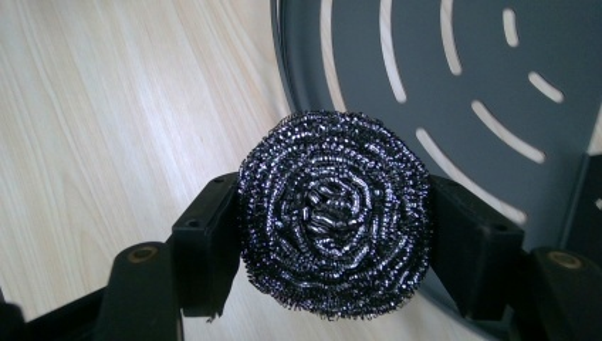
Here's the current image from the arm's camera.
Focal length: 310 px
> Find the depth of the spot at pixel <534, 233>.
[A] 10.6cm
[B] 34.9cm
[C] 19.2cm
[C]
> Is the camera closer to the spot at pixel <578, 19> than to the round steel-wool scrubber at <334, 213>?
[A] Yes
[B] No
[B]
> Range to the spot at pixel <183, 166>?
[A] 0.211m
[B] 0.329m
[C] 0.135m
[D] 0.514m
[A]
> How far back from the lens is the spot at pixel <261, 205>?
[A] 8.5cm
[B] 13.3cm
[A]
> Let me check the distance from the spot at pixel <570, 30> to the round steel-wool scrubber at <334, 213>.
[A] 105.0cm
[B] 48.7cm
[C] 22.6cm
[C]
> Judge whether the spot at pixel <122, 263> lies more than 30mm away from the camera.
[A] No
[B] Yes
[B]
